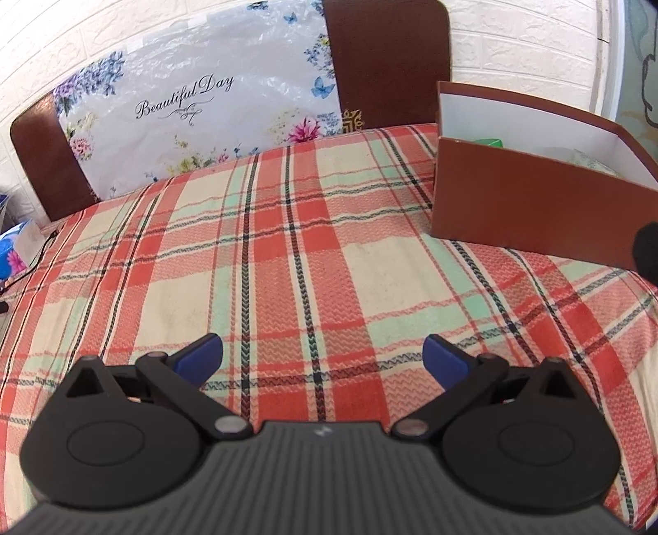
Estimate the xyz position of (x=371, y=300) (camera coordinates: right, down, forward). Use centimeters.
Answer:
(4.0, 2.6, 22.9)

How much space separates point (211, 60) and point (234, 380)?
16.37 inches

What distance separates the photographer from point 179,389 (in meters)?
0.07

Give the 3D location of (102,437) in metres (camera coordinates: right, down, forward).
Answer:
(-0.047, 0.037, 0.046)

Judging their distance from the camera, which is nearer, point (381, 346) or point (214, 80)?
point (381, 346)

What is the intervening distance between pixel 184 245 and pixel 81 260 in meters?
0.18

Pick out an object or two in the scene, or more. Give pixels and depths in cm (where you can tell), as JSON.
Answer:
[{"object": "plaid tablecloth", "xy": [288, 264], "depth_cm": 26.7}, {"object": "blue packet", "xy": [17, 247]}]

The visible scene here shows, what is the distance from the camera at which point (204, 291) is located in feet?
0.85

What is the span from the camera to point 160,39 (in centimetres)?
31.0

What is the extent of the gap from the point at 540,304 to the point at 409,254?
12.3cm

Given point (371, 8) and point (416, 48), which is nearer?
point (371, 8)

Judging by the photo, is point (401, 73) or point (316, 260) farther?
point (401, 73)

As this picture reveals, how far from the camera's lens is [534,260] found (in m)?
0.23

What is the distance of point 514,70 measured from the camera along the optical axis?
412mm

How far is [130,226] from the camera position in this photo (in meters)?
0.35

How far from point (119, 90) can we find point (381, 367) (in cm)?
50.8

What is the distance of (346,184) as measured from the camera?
347mm

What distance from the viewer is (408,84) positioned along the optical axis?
41.4cm
